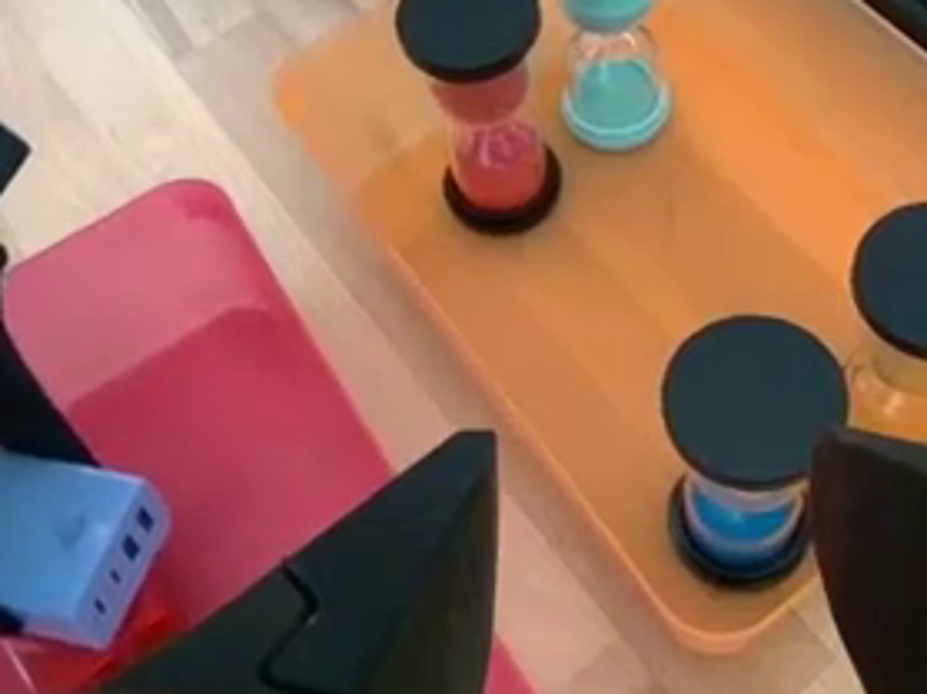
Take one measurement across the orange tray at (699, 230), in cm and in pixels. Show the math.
Physical size ~ 21.9 cm
Edges: (483, 380), (908, 44)
Size in the image = sqrt((908 - 483)**2 + (380 - 44)**2) = 542 px
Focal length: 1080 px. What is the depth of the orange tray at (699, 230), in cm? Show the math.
Distance from the camera = focal length * physical size / size in the image = 1080 * 21.9 / 542 = 43.6 cm
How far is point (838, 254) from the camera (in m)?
0.404
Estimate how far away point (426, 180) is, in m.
0.439
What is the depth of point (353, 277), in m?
0.419
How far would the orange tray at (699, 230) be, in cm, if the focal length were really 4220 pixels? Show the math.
Distance from the camera = focal length * physical size / size in the image = 4220 * 21.9 / 542 = 170.5 cm
